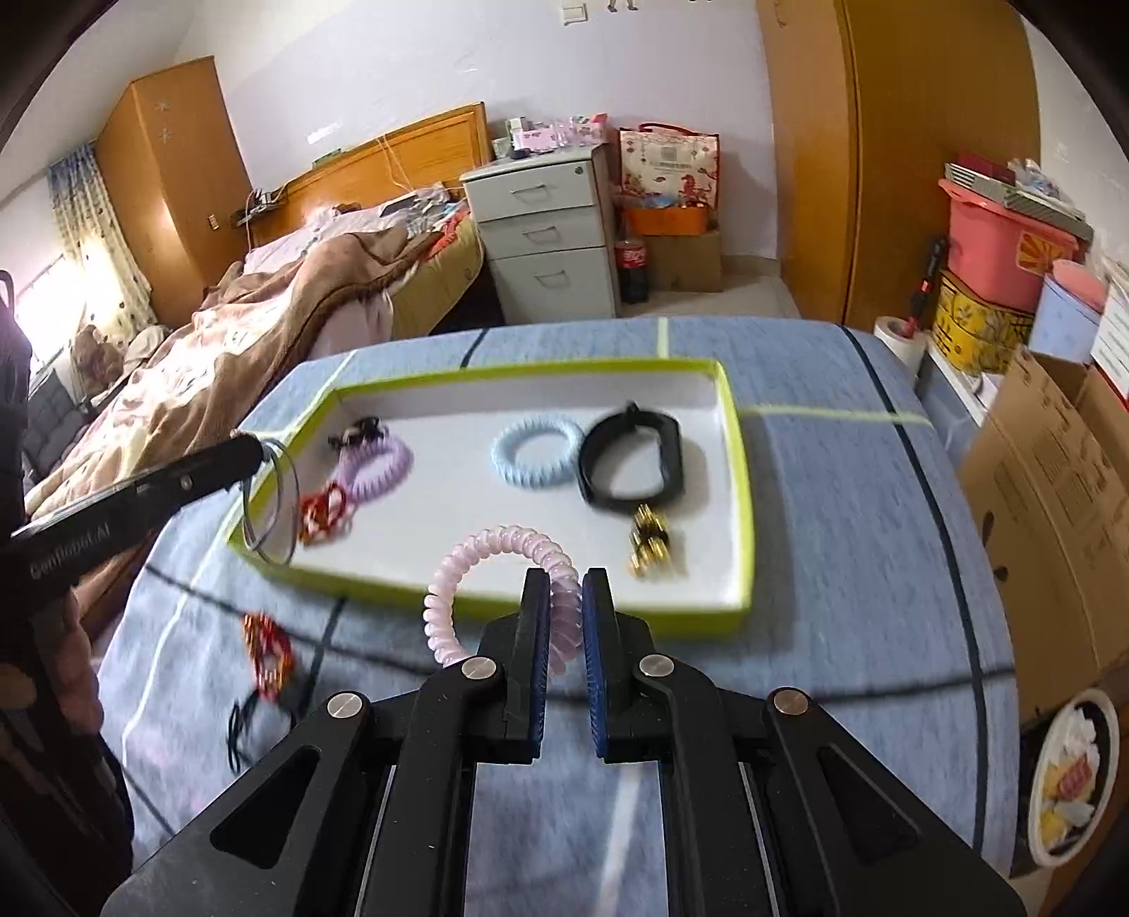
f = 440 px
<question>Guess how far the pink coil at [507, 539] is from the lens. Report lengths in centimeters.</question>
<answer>13.6</answer>
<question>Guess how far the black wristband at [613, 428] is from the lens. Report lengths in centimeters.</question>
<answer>23.0</answer>
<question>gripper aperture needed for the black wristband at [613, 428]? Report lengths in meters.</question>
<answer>0.052</answer>
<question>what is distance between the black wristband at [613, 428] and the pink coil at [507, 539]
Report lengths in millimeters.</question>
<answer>114</answer>
